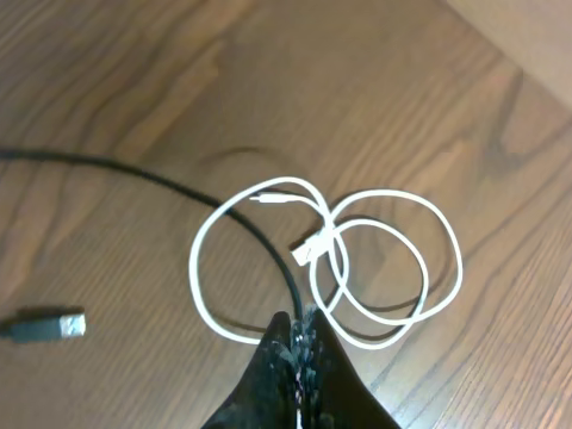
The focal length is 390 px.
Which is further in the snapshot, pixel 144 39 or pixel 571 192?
pixel 571 192

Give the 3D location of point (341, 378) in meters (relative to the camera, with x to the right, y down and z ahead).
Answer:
(0.009, 0.028, 0.066)

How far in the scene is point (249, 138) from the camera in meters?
0.280

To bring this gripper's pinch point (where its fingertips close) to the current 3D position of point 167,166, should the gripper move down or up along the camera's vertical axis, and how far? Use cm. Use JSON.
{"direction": "up", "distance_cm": 6.8}

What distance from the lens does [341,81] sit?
298 millimetres

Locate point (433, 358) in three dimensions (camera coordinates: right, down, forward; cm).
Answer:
(10.6, 10.3, 27.6)

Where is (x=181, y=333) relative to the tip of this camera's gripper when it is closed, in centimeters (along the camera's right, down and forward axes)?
(-6.9, 4.3, 15.8)

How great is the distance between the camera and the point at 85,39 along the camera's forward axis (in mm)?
272

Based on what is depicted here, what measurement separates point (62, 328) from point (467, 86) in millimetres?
347

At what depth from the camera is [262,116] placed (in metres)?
0.284

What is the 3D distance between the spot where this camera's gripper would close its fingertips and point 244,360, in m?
0.175

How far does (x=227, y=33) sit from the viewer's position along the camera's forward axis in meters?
0.289

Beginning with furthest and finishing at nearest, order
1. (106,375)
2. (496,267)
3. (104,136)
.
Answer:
1. (496,267)
2. (104,136)
3. (106,375)

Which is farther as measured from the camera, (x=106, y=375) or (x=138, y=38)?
(x=138, y=38)

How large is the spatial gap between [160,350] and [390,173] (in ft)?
0.669

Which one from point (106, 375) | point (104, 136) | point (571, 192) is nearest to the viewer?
point (106, 375)

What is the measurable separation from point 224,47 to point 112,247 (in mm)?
165

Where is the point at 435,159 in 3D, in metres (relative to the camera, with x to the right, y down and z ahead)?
(0.117, -0.043, 0.300)

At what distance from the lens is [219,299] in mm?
260

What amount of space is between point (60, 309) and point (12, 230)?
0.194 ft

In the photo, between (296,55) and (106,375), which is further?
(296,55)

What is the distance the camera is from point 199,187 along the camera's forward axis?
0.269 m

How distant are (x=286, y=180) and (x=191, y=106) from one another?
0.282 feet

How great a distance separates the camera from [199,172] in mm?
270

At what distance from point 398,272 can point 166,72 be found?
0.222 metres

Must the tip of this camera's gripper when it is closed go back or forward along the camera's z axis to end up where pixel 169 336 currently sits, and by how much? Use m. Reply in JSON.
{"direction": "forward", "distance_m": 0.157}

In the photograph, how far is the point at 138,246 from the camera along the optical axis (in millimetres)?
257
